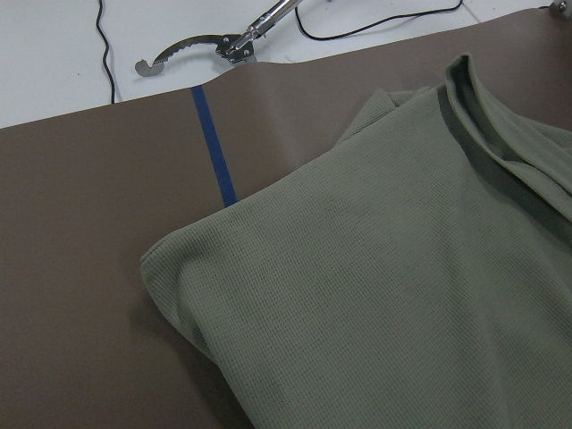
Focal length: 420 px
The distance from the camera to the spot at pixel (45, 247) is 11.3 in.
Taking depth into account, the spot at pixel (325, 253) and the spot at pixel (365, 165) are 3.2 in apart.
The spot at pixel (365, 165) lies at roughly 12.6 in from the camera.
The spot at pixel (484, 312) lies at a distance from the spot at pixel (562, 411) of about 2.6 in.
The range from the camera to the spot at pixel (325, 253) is 11.2 in.
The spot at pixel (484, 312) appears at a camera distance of 10.3 in.
